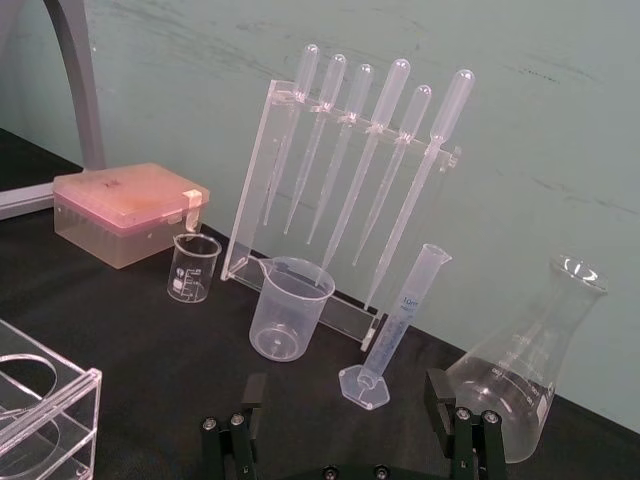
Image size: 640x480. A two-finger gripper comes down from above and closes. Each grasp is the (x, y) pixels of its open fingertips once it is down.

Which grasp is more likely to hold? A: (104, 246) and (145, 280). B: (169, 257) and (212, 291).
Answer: B

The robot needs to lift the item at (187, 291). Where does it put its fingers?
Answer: [[169, 255], [217, 292]]

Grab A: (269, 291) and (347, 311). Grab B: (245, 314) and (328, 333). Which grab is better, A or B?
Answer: B

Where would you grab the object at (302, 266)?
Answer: [[245, 300], [332, 317]]

